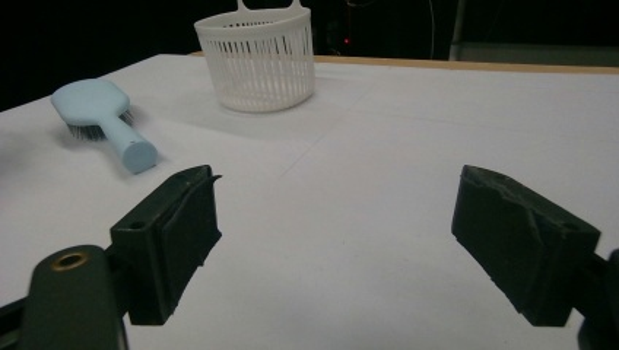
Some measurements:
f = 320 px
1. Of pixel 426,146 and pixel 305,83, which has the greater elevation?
pixel 305,83
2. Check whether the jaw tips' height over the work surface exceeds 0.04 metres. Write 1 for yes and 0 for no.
1
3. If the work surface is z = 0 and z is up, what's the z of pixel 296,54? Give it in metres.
0.059
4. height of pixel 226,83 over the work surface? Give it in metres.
0.035
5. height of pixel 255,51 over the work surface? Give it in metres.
0.070
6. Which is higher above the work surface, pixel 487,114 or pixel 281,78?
pixel 281,78
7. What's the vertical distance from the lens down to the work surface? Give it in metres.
0.148
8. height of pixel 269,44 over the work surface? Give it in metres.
0.075
